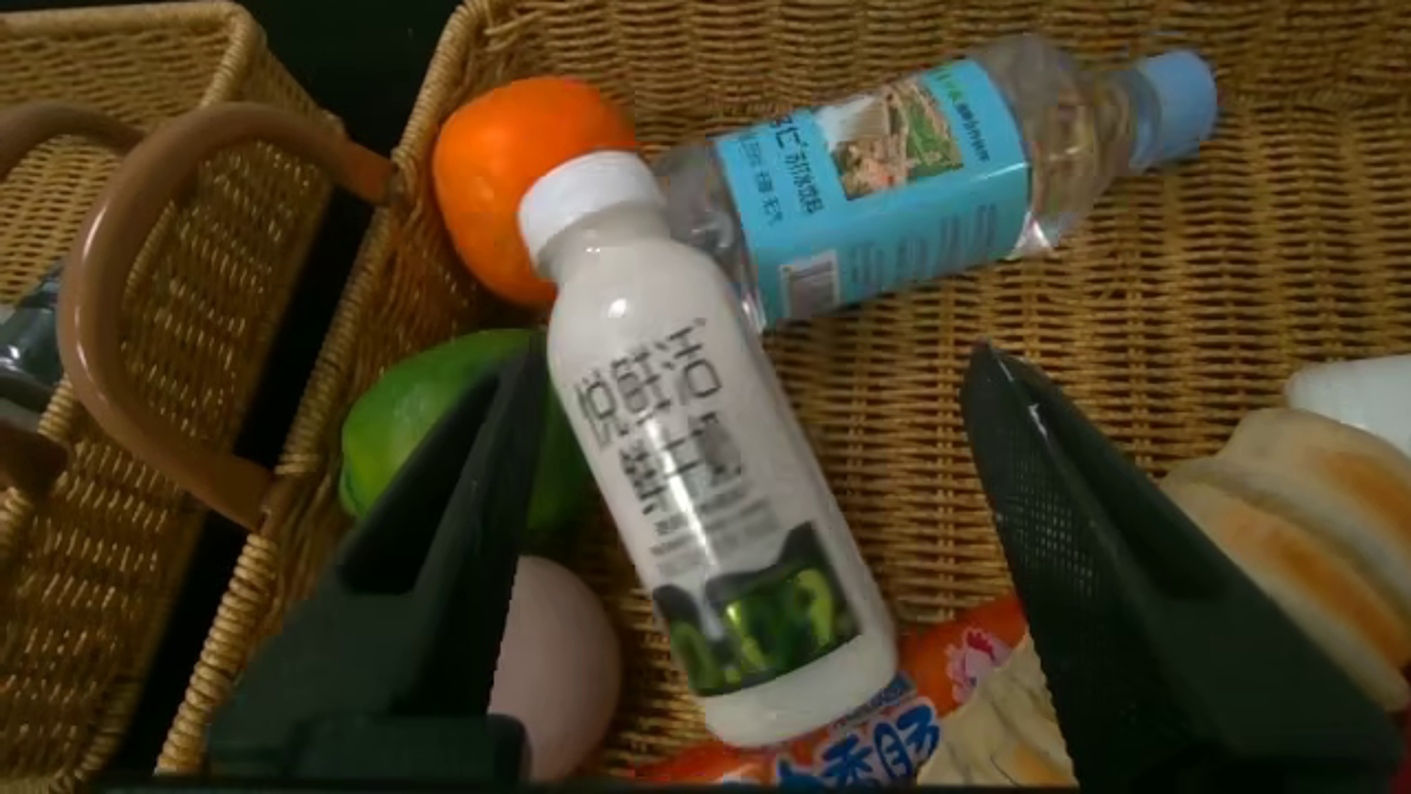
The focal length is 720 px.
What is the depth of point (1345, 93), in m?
0.252
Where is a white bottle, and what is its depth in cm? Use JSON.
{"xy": [752, 570], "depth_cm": 17.0}
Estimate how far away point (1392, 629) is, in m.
0.139
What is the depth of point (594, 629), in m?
0.195
